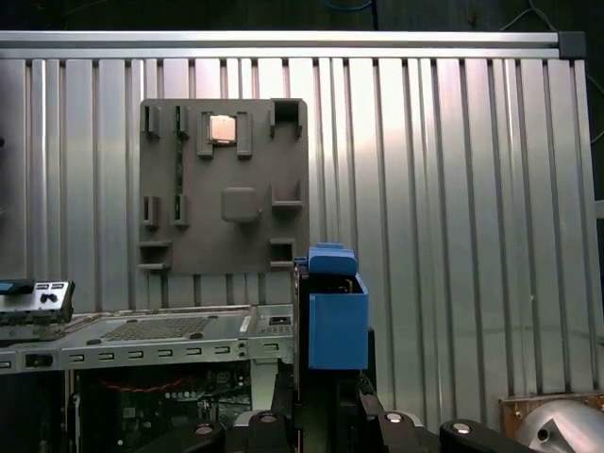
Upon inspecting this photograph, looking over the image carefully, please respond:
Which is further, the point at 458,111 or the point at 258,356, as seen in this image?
the point at 458,111

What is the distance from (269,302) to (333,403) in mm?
339

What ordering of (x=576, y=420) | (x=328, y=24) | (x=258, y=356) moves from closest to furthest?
(x=258, y=356)
(x=576, y=420)
(x=328, y=24)

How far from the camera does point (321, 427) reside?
0.127m

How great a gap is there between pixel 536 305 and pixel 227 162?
43.9cm

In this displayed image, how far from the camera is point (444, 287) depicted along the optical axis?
0.478m

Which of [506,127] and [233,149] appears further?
[506,127]

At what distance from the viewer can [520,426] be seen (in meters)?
0.466

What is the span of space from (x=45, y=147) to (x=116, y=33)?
167 mm

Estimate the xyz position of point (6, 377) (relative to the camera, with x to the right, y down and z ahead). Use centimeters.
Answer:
(-29.9, 14.9, 37.3)

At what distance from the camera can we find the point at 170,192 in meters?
0.449

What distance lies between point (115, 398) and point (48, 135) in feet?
1.067

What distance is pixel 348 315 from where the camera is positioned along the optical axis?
0.123 m

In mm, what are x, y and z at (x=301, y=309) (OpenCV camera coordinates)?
(0, 27, 130)

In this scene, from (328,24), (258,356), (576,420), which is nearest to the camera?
(258,356)

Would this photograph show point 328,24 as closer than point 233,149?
No

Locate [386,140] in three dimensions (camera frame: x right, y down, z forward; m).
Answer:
(0.109, -0.117, 0.483)

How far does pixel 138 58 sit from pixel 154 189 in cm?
16.8

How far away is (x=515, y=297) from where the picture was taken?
19.03 inches

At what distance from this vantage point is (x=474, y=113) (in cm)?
49.3

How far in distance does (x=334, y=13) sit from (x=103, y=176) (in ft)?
3.791

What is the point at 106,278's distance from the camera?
0.447 metres

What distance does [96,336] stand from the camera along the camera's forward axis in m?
0.316
